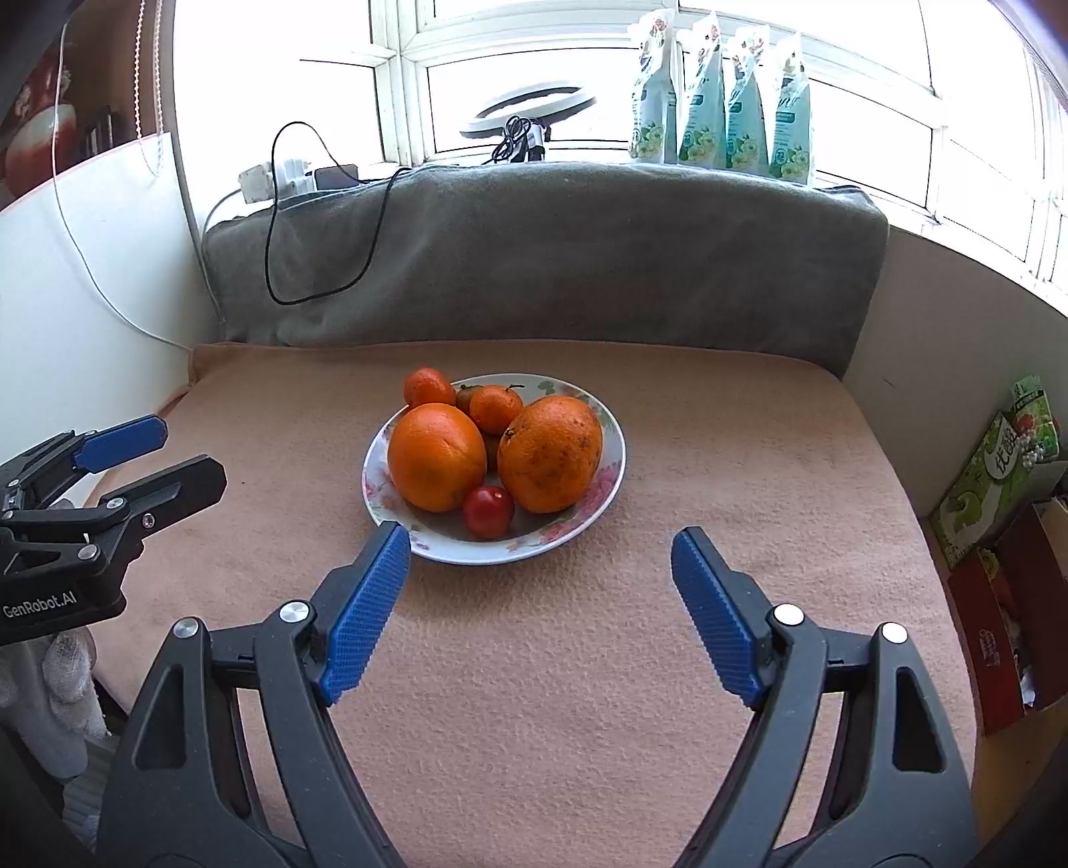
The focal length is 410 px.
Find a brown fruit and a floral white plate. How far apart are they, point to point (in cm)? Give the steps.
Brown fruit: at (551, 450), depth ~ 22.2 cm
Floral white plate: at (439, 537), depth ~ 23.8 cm
Difference in the image plane ~ 8.6 cm
Depth difference = 23.8 - 22.2 = 1.6 cm
Total distance = sqrt(difference in the image plane**2 + depth difference**2) = sqrt(8.6**2 + 1.6**2) = 8.7 cm
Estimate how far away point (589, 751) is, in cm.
14.6
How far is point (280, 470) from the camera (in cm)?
31.6
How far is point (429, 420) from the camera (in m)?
0.249
